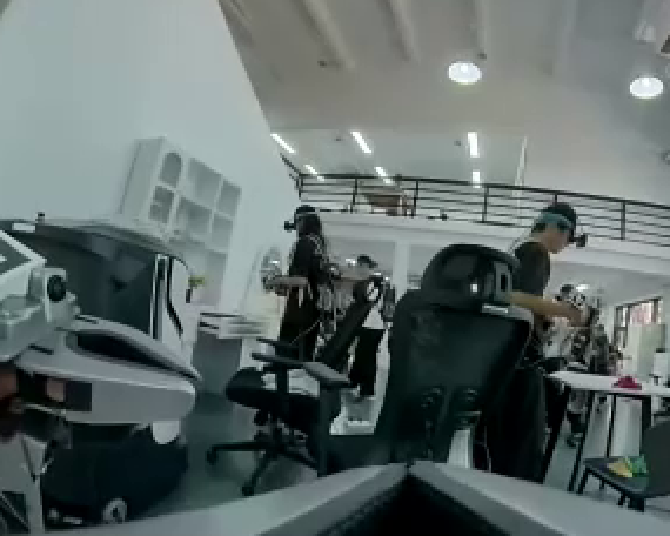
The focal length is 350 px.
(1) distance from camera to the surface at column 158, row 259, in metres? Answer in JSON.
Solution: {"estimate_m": 1.27}
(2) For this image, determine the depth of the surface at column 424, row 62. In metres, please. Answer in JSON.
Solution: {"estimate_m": 5.61}
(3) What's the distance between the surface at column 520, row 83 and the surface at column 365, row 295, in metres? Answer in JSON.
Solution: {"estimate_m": 5.41}
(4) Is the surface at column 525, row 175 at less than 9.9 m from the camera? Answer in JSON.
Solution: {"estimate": true}
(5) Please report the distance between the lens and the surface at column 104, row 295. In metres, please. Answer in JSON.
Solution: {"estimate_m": 1.06}
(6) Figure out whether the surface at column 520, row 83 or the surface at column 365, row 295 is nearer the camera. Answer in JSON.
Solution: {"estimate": "surface at column 365, row 295"}
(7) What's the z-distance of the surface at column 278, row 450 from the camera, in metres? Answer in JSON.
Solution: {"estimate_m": 1.68}
